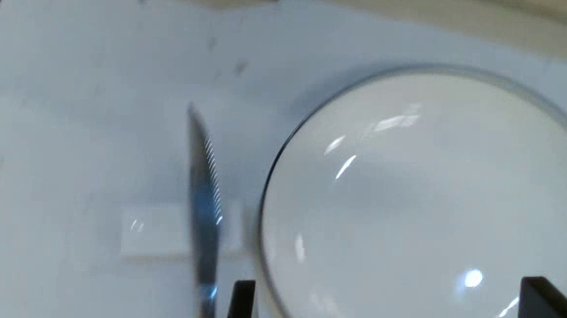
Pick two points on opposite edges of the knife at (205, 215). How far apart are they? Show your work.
True size ≈ 1.9 cm
Opposite edges: (190, 216), (221, 215)
Apparent size = √((221 - 190)² + (216 - 215)²) = 31 px
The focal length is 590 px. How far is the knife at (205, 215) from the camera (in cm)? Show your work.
Depth = focal length × true size / apparent size = 590 × 1.9 / 31 = 36.2 cm
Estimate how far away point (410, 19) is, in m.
0.380
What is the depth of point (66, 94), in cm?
39.8
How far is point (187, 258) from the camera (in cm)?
35.0
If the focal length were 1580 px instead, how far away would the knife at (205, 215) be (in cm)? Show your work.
Depth = focal length × true size / apparent size = 1580 × 1.9 / 31 = 96.8 cm
